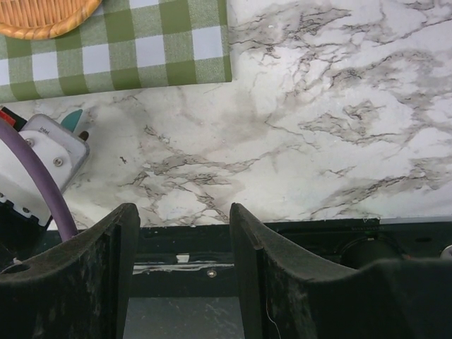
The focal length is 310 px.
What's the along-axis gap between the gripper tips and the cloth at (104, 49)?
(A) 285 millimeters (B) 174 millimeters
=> (B) 174 millimeters
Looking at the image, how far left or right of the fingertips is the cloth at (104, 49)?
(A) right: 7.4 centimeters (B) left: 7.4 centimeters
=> (B) left: 7.4 centimeters
